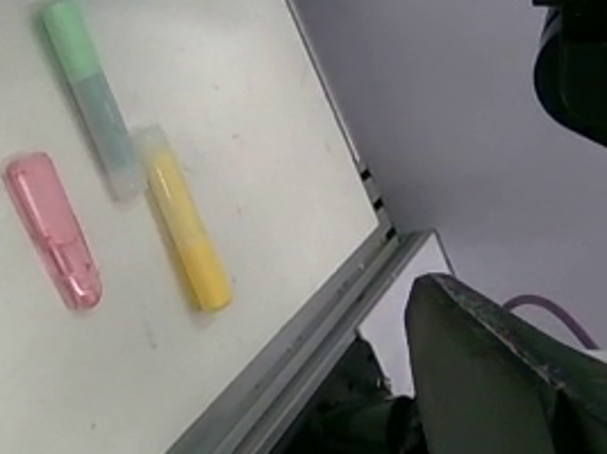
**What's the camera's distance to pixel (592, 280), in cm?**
Maybe 81 cm.

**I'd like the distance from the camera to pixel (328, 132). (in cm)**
I'd estimate 74 cm.

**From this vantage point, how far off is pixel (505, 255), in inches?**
Approximately 33 in.

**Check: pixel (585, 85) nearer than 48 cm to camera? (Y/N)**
Y

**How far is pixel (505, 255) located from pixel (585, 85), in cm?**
approx 48 cm

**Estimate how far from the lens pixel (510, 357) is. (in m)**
It's roughly 0.11 m from the lens.

